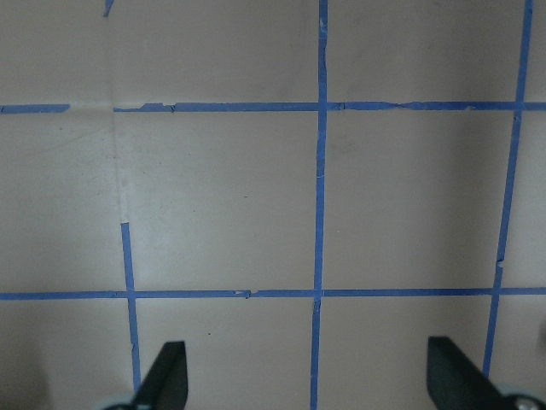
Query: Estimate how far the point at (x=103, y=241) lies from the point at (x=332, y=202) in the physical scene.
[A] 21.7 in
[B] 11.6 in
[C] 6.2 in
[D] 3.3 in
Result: [B] 11.6 in
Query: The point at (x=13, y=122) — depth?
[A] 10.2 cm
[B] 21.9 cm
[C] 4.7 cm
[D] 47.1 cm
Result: [D] 47.1 cm
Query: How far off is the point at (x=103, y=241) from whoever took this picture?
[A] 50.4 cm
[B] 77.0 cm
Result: [A] 50.4 cm
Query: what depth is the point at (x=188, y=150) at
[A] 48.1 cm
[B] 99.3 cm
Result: [A] 48.1 cm
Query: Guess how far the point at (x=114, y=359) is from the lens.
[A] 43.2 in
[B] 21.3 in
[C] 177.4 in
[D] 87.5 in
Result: [B] 21.3 in
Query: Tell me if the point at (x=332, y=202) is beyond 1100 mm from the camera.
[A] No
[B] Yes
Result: [A] No
